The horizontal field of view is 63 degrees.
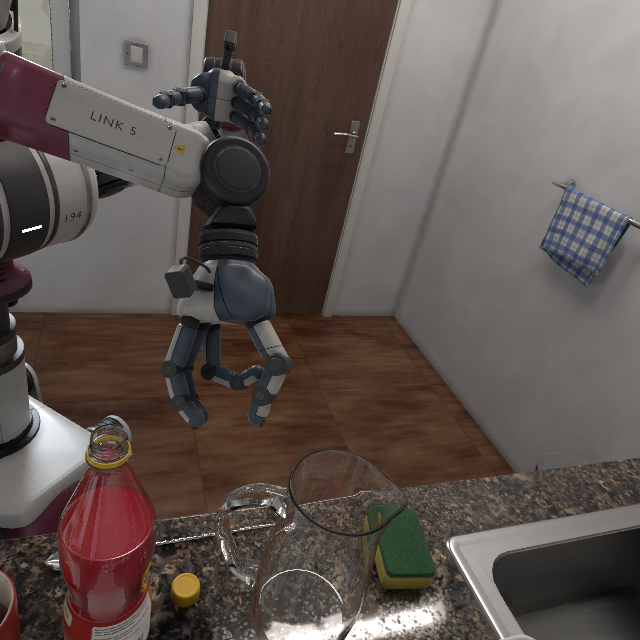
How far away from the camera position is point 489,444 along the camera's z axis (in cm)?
234.1

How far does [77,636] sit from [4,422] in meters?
0.76

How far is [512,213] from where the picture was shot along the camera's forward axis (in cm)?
224.4

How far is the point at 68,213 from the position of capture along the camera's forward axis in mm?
879

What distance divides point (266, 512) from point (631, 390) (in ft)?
4.95

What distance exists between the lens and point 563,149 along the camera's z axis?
6.532 feet

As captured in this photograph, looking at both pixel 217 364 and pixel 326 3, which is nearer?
pixel 217 364

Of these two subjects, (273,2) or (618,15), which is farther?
(273,2)

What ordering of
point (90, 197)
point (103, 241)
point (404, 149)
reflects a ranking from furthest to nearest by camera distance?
1. point (404, 149)
2. point (103, 241)
3. point (90, 197)

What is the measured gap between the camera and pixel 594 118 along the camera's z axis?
186.3cm

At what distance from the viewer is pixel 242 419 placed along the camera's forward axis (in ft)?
7.04

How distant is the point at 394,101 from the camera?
96.41 inches

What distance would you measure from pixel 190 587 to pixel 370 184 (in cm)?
233.1

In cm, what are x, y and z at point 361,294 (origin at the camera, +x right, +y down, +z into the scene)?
(24.1, -14.8, 301.8)

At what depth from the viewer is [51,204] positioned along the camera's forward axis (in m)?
0.84

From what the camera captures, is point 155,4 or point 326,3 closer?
point 155,4

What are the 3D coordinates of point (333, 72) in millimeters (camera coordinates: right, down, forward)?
(60, -1091, 2294)

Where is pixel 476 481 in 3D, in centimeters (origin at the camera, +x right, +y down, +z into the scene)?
(24.9, 25.7, 82.8)

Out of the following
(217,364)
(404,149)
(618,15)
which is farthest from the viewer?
(404,149)

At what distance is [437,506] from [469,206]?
2.01m

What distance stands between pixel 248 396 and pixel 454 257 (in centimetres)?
123.5

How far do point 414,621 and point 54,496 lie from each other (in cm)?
80.7

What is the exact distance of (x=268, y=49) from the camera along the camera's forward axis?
2.16 metres
